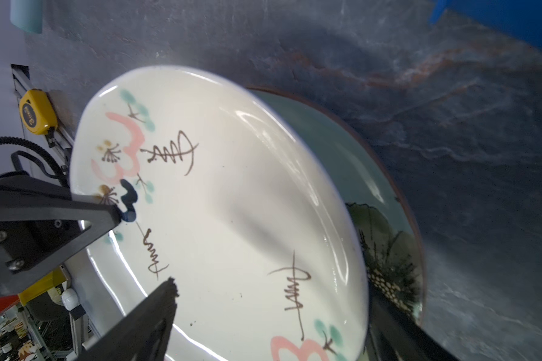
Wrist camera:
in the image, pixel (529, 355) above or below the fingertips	Below
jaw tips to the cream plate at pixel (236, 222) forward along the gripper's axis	4.5 centimeters
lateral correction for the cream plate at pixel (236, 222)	Left
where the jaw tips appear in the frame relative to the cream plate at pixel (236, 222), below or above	Below
